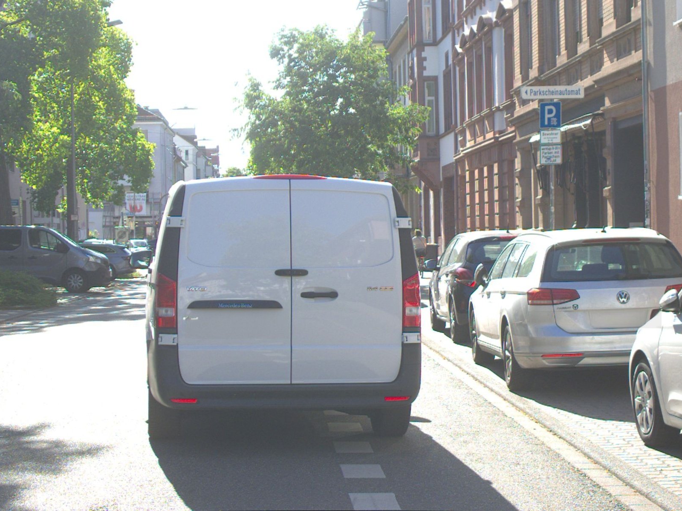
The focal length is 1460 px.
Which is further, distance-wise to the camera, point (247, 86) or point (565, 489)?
point (247, 86)

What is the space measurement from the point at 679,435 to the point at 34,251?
112 feet

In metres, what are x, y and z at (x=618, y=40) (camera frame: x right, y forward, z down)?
(5.37, 28.26, -4.14)

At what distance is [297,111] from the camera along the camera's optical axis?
146 ft

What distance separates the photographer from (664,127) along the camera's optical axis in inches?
991

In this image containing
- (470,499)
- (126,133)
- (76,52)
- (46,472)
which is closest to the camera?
(470,499)

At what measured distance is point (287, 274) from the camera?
9.49 m

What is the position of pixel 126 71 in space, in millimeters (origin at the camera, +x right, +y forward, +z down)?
(-7513, 51176, -6413)

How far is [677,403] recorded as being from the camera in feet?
31.3

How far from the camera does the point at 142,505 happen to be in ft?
26.6

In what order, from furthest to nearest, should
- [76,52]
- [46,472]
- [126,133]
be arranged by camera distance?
[126,133], [76,52], [46,472]

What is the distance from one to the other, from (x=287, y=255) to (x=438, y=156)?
4722 centimetres

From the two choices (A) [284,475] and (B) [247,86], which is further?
(B) [247,86]

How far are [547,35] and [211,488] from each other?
2854 centimetres

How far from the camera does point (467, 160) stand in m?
52.1

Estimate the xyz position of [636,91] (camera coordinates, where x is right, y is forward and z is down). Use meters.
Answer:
(5.54, 27.40, -3.06)

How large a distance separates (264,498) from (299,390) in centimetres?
127

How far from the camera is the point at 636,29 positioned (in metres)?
26.9

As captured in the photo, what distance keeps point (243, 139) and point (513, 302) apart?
31966 mm

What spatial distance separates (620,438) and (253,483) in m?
3.23

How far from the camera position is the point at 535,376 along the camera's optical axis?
526 inches

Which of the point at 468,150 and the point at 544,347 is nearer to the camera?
the point at 544,347

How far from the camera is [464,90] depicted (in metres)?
52.9
